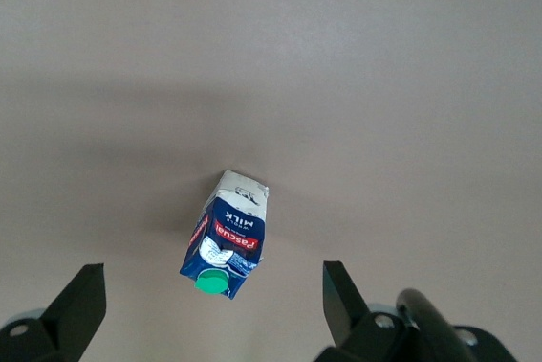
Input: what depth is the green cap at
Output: about 38.9 centimeters
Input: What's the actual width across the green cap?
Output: about 3.3 centimeters
